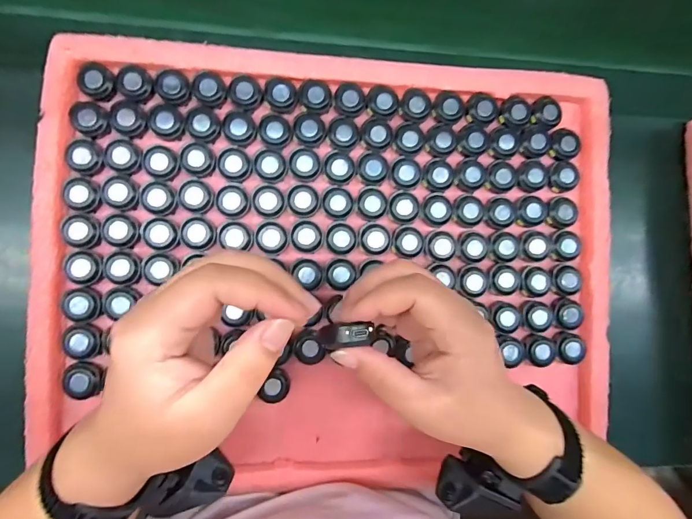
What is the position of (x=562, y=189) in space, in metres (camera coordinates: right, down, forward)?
(0.206, -0.067, 0.379)

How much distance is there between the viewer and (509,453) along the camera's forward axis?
0.765ft

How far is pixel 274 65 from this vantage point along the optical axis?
0.351 m

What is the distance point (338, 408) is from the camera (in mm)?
361

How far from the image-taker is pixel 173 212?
0.344 metres

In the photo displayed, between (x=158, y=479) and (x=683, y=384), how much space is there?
499 mm

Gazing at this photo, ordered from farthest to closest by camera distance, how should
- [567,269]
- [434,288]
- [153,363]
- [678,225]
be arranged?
[678,225] > [567,269] > [434,288] > [153,363]

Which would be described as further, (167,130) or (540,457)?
(167,130)

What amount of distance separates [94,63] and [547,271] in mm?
445

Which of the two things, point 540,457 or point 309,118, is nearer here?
point 540,457

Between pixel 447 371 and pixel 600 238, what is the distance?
0.875ft

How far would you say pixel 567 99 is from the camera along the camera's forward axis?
39.1cm

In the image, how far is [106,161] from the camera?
333mm

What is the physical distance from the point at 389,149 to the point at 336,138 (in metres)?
0.050

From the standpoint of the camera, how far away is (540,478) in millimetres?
247

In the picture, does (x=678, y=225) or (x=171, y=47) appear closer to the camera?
(x=171, y=47)

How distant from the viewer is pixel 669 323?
16.64 inches

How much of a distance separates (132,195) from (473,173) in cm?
29.9

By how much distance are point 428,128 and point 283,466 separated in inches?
13.01

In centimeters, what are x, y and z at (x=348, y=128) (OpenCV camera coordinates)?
(0.2, -11.8, 35.7)

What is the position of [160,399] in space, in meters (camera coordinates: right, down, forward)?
(-0.076, 0.057, 0.162)

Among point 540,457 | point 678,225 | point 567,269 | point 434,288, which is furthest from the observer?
point 678,225

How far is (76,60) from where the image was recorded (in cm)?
33.2
